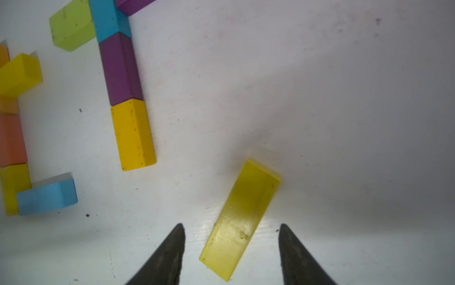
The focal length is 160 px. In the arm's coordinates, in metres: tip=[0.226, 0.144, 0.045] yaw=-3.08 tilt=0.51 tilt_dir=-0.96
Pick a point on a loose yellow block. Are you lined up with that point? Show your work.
Loose yellow block: at (253, 192)
Going straight down, the gripper lands at: (239, 211)
Offset right in the image: about 0.010 m
Offset up in the image: about 0.015 m
Image right, in the arm's axes = (cos(yaw), sin(yaw)) = (cos(-3.08), sin(-3.08)) = (-0.998, -0.062)
Image up, in the arm's axes = (-sin(yaw), cos(yaw)) = (0.062, -0.998)
Move = offset right * image right + offset up * image up = 0.010 * (-0.998, -0.062) + 0.015 * (0.062, -0.998) = (-0.009, -0.016) m
New position = tip + move = (0.226, 0.144) + (-0.009, -0.016) = (0.217, 0.128) m
Distance to move = sqrt((-0.009)^2 + (-0.016)^2) = 0.018 m
Lined up (within 0.02 m)? 0.018 < 0.02, so yes
